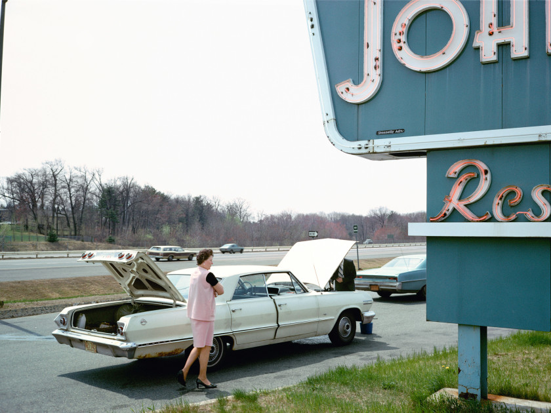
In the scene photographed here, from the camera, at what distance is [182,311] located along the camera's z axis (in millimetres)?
6798

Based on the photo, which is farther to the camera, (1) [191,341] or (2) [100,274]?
(2) [100,274]

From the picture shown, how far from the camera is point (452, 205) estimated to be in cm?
484

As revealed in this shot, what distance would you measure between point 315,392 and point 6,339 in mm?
6603

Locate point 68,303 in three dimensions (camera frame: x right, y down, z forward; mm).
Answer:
(-5714, 2691, 14068)

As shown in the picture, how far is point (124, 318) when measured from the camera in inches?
249

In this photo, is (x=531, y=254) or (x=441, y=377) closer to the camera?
(x=531, y=254)

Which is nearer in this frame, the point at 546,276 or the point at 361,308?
the point at 546,276

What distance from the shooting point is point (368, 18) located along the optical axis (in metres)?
5.31

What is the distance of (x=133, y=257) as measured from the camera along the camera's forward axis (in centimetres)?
624

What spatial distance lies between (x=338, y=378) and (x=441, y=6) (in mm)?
4226

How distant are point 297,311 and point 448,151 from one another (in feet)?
13.5

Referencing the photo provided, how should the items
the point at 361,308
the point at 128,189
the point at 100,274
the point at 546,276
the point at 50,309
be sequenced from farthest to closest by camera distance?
the point at 128,189, the point at 100,274, the point at 50,309, the point at 361,308, the point at 546,276

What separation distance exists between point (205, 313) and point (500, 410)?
10.9ft

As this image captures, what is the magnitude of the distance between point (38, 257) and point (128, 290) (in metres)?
33.8

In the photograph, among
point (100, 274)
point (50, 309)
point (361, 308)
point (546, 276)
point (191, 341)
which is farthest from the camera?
point (100, 274)

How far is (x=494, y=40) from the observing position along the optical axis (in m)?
4.71

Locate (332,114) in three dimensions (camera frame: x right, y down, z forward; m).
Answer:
(0.61, -0.98, 5.36)

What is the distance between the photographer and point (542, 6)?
4.49 metres

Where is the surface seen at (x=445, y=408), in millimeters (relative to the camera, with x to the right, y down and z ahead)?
(1584, 1877, 4683)

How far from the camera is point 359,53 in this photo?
535 cm

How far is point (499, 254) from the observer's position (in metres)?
4.67

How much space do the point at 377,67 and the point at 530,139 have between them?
167 centimetres
